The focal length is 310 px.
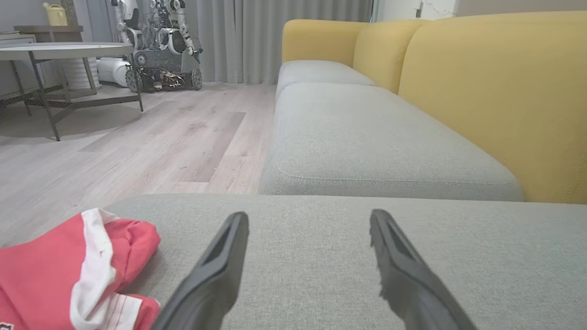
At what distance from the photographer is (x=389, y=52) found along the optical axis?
1690 mm

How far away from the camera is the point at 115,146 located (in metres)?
1.656

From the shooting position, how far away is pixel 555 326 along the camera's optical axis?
0.227 meters

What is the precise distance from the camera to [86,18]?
344.0 cm

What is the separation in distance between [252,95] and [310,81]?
153.6 cm

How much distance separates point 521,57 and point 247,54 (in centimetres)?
322.5

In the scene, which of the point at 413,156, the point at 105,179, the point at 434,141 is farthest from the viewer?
the point at 105,179

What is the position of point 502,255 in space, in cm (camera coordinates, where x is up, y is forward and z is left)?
(-9.7, 31.2, -22.5)

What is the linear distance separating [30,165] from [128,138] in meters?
0.477

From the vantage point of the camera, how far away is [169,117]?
221.0 cm

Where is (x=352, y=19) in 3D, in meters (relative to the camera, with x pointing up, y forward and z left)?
(1.592, 3.493, -0.644)

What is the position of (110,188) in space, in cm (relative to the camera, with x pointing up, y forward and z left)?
(-9.5, 123.6, 72.2)

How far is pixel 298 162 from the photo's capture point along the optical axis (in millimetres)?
647

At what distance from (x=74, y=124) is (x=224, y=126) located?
936 mm

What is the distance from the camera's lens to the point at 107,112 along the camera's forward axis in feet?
7.436

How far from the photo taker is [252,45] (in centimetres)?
358.7

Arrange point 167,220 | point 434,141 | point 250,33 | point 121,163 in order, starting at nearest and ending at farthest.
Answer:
1. point 167,220
2. point 434,141
3. point 121,163
4. point 250,33

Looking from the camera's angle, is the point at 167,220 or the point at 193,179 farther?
the point at 193,179

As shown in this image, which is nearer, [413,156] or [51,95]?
[413,156]

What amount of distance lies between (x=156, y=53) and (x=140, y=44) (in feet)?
1.010

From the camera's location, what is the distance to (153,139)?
5.819 ft

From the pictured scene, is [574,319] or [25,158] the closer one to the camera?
[574,319]

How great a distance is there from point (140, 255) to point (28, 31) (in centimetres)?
285.3
